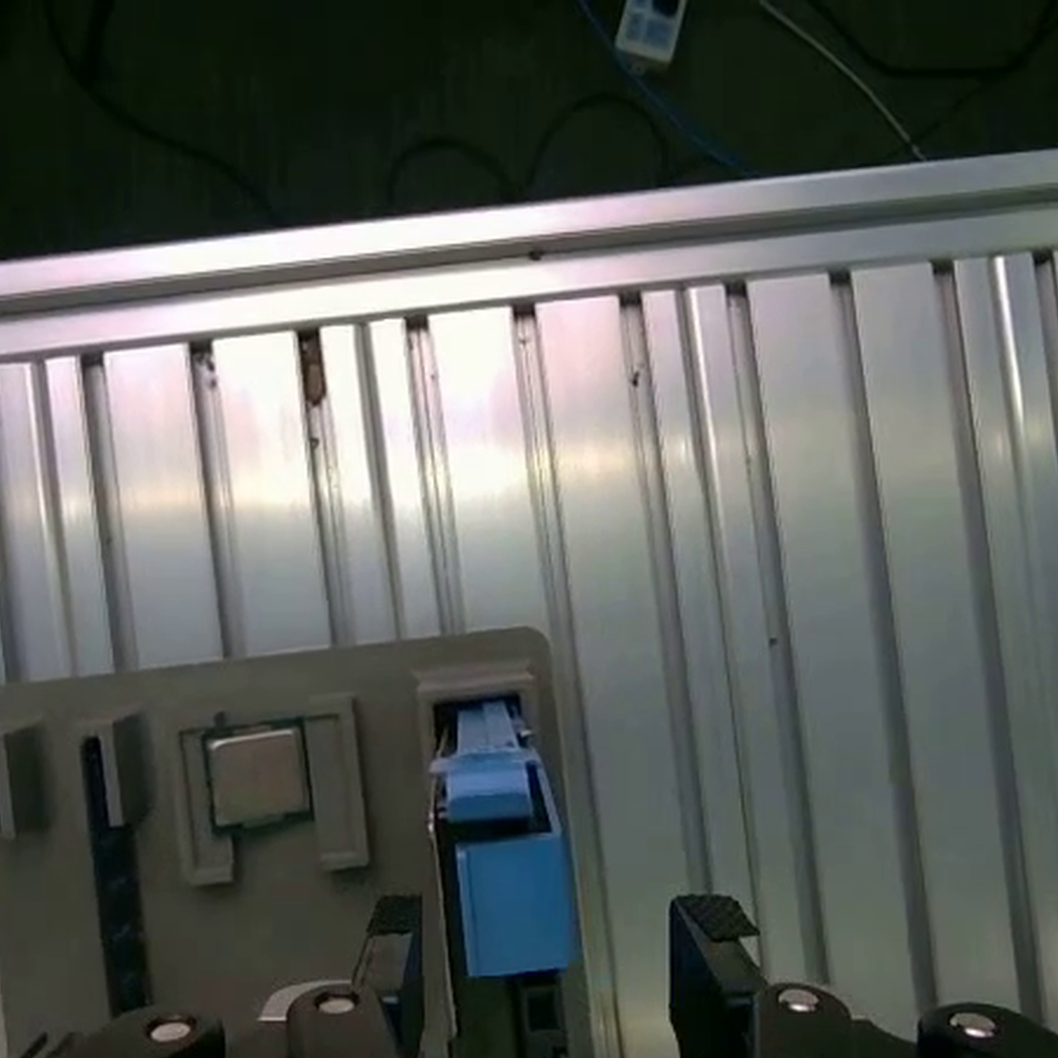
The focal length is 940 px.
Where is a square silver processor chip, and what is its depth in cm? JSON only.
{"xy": [259, 777], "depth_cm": 32.1}
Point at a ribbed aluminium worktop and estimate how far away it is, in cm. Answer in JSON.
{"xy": [873, 589], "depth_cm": 34.9}
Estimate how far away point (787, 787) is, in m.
0.346
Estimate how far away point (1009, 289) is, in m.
0.350
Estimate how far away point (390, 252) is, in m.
0.343
